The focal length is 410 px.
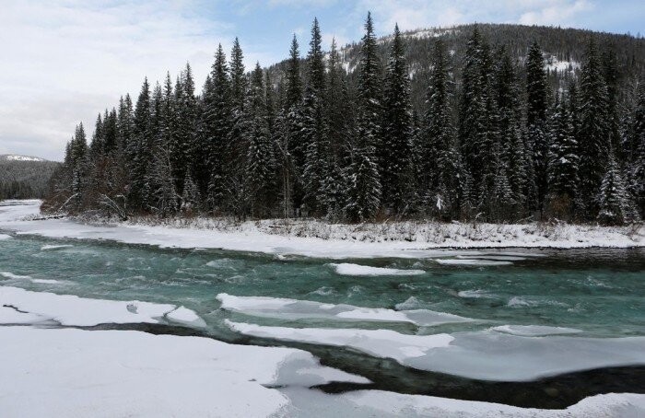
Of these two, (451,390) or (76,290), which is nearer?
(451,390)

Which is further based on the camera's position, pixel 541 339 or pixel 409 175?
pixel 409 175

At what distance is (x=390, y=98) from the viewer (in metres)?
34.3

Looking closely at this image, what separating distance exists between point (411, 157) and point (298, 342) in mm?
28565

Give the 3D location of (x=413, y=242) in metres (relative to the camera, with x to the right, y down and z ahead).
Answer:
(5.20, 1.93, 23.25)

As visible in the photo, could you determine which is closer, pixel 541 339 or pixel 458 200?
pixel 541 339

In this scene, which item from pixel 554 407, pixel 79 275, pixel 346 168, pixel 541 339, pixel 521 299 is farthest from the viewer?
pixel 346 168

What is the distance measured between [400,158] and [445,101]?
685cm

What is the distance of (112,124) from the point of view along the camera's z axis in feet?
213

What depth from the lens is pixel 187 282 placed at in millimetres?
13273

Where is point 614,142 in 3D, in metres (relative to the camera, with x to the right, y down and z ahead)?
(27.43, -6.28, 38.16)

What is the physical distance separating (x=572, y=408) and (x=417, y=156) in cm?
3312

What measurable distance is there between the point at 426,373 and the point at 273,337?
295cm

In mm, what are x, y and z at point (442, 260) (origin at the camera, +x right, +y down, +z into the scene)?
(5372, 2285, 18125)

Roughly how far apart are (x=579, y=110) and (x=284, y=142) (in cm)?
2702

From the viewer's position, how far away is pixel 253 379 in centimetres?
551

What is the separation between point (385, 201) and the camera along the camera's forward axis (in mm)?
33344

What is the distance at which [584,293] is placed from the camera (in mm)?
11945

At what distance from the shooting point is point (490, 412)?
15.7 feet

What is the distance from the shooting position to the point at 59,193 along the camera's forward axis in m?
62.5

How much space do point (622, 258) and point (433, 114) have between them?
19.3 m

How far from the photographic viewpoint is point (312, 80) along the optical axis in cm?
3875

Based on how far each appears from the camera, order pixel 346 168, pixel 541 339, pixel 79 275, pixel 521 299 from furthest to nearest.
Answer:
pixel 346 168
pixel 79 275
pixel 521 299
pixel 541 339
